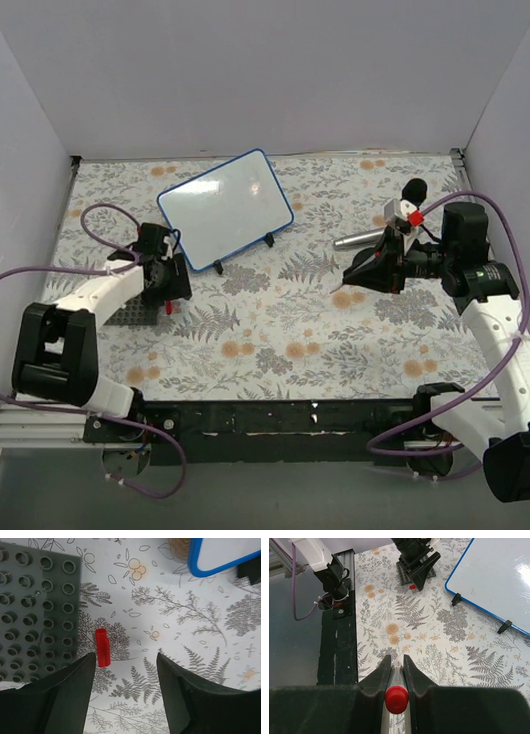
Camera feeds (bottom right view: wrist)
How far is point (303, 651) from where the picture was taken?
51.3 cm from the camera.

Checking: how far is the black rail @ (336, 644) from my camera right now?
50.2 cm.

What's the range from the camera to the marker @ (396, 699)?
Close to 6.9 cm.

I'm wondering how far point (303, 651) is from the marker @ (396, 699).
That's roughly 54.2 cm.

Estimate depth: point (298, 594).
The camera is 67.1 cm from point (298, 594).

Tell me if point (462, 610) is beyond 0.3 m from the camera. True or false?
true

